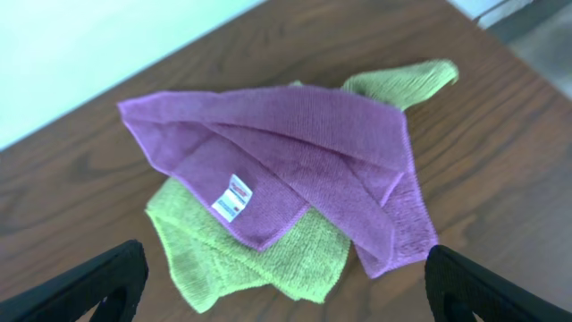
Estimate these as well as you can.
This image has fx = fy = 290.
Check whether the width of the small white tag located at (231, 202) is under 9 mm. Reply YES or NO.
NO
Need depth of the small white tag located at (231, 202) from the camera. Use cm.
About 23 cm
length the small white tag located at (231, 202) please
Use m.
About 0.03 m
